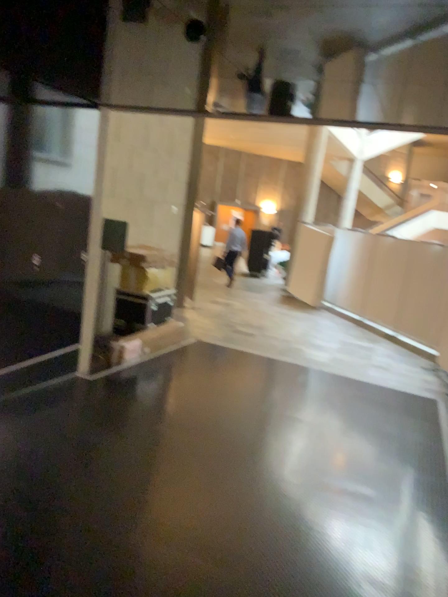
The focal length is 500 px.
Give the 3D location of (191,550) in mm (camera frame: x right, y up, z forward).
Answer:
(-188, -1417, 2791)

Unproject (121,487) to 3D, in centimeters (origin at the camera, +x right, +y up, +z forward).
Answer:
(-69, -126, 331)

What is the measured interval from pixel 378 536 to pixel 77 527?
1.86m

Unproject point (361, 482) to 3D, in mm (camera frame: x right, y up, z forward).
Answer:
(1053, -1434, 3850)

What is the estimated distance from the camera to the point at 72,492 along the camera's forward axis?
318 cm

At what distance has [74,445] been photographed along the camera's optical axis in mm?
3828

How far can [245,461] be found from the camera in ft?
13.0

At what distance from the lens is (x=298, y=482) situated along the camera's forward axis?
3740mm

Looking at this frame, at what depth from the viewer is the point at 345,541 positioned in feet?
10.1

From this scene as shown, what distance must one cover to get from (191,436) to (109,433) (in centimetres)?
68

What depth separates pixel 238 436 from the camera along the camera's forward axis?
4.41 m

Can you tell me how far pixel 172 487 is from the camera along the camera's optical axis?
3422 mm

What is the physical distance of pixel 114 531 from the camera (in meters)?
2.84

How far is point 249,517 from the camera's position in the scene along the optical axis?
10.5ft
